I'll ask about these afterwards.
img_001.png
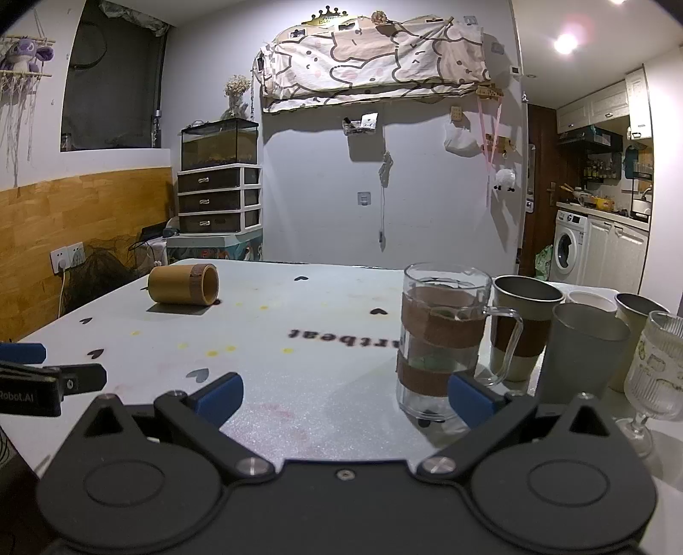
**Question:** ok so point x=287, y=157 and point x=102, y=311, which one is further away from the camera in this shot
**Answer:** Point x=287, y=157.

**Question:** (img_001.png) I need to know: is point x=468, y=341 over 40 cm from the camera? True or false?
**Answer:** False.

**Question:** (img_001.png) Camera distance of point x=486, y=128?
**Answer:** 101.8 cm.

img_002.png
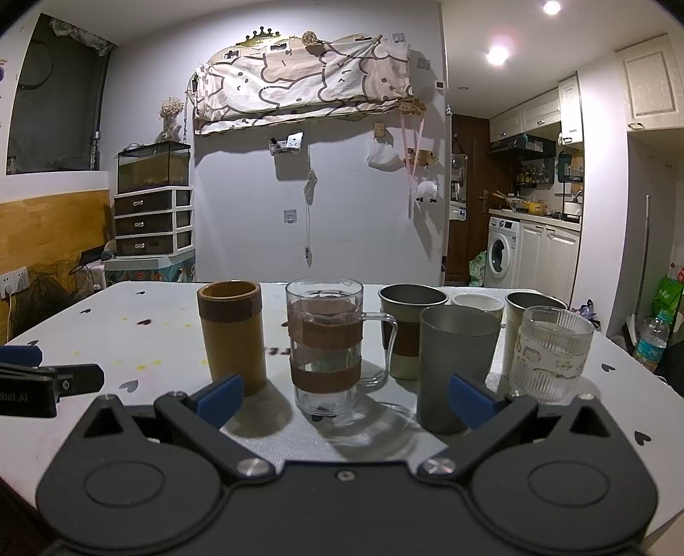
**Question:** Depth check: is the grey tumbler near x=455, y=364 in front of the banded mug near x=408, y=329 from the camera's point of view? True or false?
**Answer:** True.

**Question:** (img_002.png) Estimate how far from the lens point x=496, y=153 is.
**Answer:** 283.1 cm.

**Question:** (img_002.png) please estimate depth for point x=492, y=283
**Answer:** 288.7 cm.

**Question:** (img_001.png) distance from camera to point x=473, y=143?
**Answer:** 106.0 cm.

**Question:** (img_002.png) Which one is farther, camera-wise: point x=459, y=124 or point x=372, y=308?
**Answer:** Point x=459, y=124.

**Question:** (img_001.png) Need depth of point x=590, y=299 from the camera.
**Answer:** 27.6 cm.

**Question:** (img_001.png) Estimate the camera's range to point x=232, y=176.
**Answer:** 111.0 cm.

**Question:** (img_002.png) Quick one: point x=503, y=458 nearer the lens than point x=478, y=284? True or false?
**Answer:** True.

